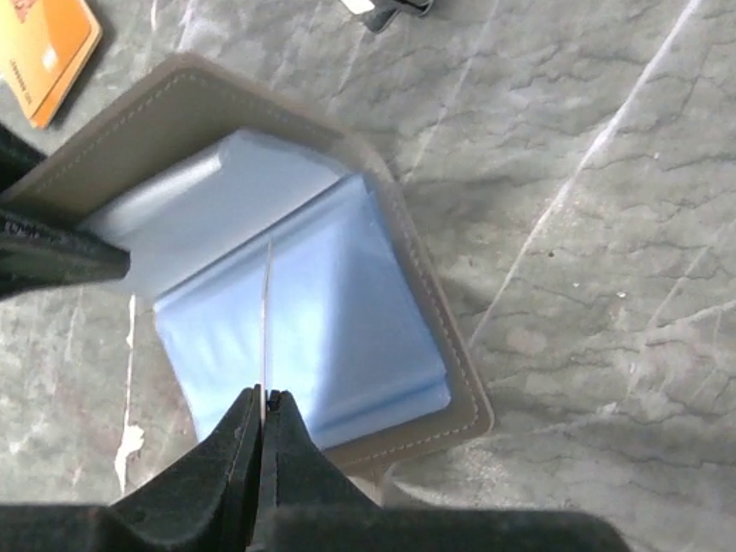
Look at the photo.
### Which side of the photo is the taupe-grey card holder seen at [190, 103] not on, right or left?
Right

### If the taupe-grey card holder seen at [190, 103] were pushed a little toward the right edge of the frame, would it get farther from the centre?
No

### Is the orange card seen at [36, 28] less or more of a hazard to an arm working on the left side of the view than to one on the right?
More

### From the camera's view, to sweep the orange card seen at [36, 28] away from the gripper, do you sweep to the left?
Yes

